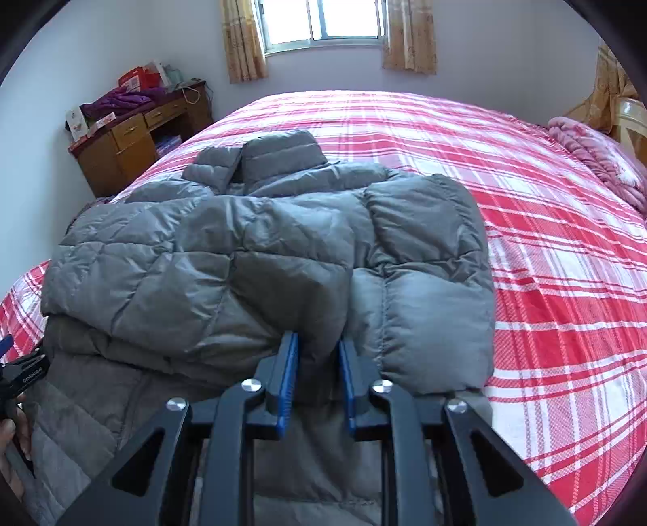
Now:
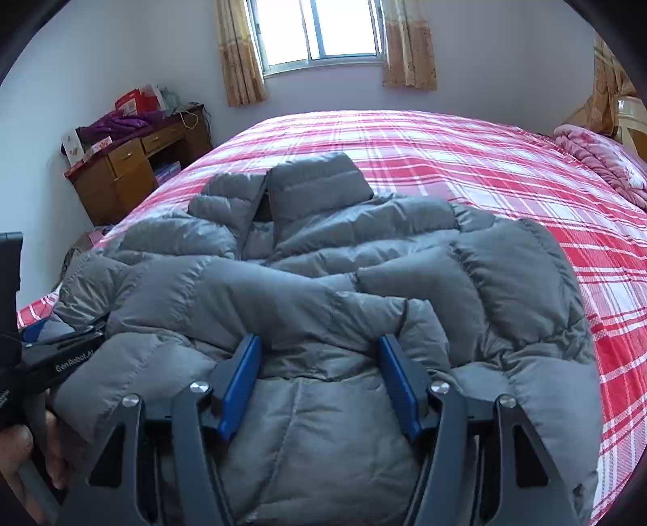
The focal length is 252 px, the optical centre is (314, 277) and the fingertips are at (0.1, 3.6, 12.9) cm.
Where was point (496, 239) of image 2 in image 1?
[399, 187]
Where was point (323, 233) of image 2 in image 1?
[274, 188]
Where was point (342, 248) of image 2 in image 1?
[286, 198]
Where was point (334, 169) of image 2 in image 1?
[294, 142]
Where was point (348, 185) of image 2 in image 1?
[304, 155]
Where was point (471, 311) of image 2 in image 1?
[364, 232]
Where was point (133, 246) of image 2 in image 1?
[134, 200]
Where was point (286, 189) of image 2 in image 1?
[254, 158]
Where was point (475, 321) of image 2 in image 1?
[365, 239]
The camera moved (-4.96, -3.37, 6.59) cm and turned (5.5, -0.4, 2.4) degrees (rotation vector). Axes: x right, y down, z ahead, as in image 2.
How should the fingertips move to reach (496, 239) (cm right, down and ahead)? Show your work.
In image 1: (399, 187)
Lens distortion: too large to triangulate
Depth by eye ≈ 13.2 cm
Right of the camera ≈ 12.0 cm
Down from the camera ≈ -2.5 cm
Offset = (right, down, depth) − fingertips = (12.0, -2.5, 13.2) − (0.1, 3.6, 12.9) = (11.9, -6.1, 0.3) cm
Between the fingers? no
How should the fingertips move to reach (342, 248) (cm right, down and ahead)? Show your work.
In image 1: (286, 198)
Lens distortion: small
With the camera's turn undone = (286, 198) rotated by (-5.5, 0.4, -2.4) degrees = (286, 225)
Parallax in x = 286 − 342 = -56 px
Pixels from centre = 286 − 314 = -28 px
Depth = (focal length × move right − pixels from centre × move ahead) ÷ parallax = (252 × (-4.96) − (-28) × 6.59) ÷ (-56) = (-1249.92 − (-184.52)) ÷ (-56) = -1065.4 ÷ (-56) = 19.0 cm
Right of the camera = (x − centre x) × depth ÷ focal length = (342 − 314) × 19.0 ÷ 252 = 2.1 cm
Down from the camera = (y − centre y) × depth ÷ focal length = (248 − 277) × 19.0 ÷ 252 = -2.2 cm
Offset = (right, down, depth) − fingertips = (2.1, -2.2, 19.0) − (0.1, 3.6, 12.9) = (2.0, -5.8, 6.1) cm
Between the fingers? no
